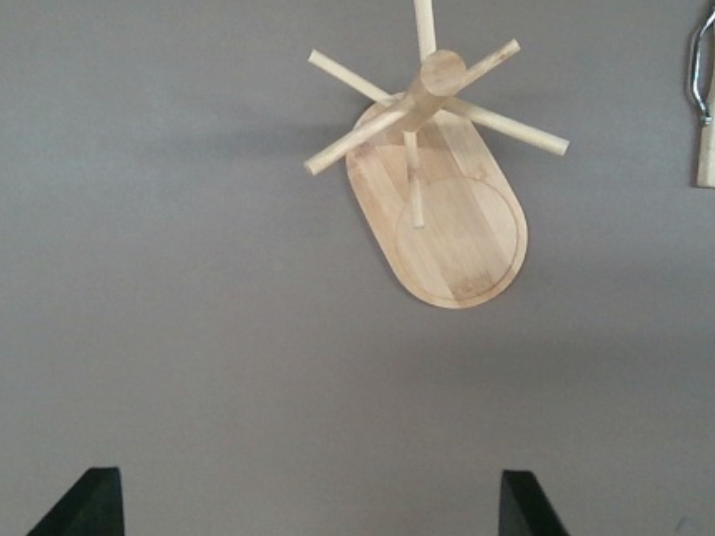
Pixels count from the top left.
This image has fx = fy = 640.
> What's the spatial distance between the rack @ (436, 194) and the point at (2, 101)?
Around 424 millimeters.
> Depth to the rack @ (436, 194), please.
Estimated at 618 millimeters.
> Give the 3D distance separating the point at (644, 214) and the point at (287, 510).
Approximately 468 millimeters.
> Find the depth of the point at (287, 510).
Its depth is about 657 millimeters.
> please estimate depth for the point at (252, 108)
About 614 millimeters.
> What distance separates the point at (302, 432) from the camera?
Roughly 649 millimeters from the viewpoint.
> So how far away from us is the point at (93, 277) in this picture?
Somewhere near 625 millimeters.
> Between the point at (93, 277) and the point at (249, 381), what's the distance?
Roughly 184 millimeters.
